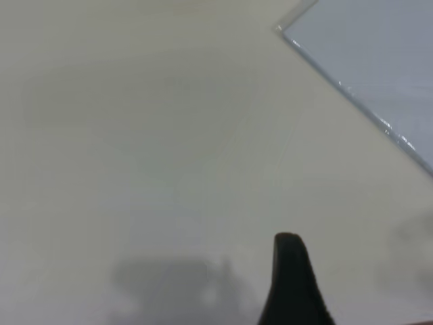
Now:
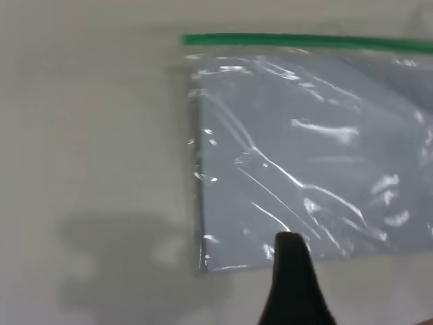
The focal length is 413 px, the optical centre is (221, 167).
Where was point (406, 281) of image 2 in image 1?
out of view
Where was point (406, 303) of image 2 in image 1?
out of view
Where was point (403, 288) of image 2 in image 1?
out of view
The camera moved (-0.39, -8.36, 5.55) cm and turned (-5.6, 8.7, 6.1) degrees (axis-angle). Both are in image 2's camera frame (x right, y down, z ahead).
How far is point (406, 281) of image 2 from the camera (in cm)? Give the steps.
Same point in image 1: out of view, so can't triangulate
Depth by eye ≈ 46.2 cm
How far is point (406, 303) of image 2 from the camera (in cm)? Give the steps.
Same point in image 1: out of view, so can't triangulate
Depth by eye ≈ 45.9 cm
